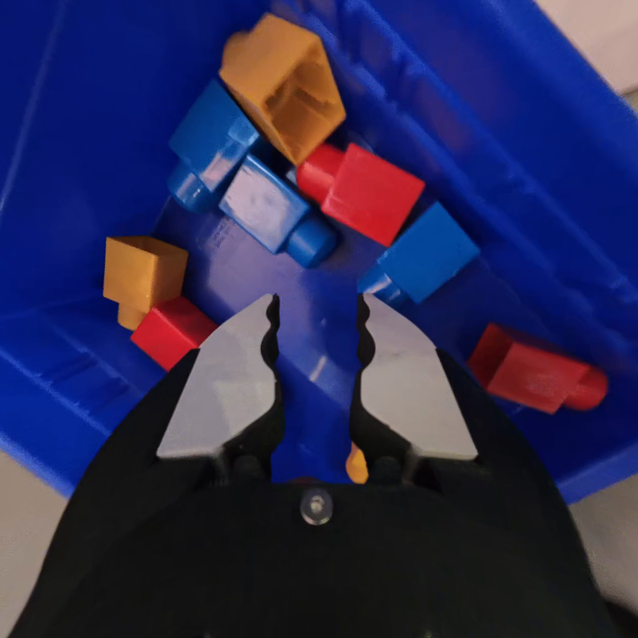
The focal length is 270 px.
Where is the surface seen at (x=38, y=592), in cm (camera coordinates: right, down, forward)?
(-4.4, 4.3, 4.2)

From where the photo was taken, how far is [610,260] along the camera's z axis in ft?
0.256

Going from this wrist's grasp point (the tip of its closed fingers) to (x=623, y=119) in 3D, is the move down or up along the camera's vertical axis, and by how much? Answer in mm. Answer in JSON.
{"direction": "up", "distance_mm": 28}

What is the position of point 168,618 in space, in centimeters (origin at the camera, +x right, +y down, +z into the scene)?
(-2.1, 4.2, 3.7)

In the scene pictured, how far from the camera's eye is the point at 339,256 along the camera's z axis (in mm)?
167

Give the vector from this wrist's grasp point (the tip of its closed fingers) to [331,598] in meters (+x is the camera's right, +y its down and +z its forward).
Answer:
(0.002, 0.051, -0.104)

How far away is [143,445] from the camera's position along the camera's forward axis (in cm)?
6.2

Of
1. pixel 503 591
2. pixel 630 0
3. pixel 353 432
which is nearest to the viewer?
pixel 503 591

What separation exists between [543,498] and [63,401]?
0.629 ft

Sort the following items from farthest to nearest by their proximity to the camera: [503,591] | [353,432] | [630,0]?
[630,0] > [353,432] > [503,591]

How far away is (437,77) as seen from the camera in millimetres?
73

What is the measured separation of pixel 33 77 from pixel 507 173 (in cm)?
15.6

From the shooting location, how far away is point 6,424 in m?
0.117

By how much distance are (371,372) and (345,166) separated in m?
0.095

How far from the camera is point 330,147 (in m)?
0.128

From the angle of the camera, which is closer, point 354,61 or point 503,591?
point 503,591

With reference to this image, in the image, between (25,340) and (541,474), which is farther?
(25,340)

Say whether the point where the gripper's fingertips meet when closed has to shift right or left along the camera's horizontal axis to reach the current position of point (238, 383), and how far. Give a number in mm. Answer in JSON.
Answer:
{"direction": "left", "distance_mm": 24}

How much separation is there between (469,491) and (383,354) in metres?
0.042

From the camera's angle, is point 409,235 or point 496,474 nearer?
point 496,474

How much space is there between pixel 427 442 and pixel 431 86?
0.316 ft

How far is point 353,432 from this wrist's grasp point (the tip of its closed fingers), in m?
0.080

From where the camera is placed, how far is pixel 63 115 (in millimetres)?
101

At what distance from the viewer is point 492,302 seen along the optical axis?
6.31 inches

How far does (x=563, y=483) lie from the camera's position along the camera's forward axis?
5.37 inches

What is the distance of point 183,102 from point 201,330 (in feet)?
0.405

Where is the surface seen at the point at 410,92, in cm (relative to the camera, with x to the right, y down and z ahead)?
(2.9, -7.1, 8.5)
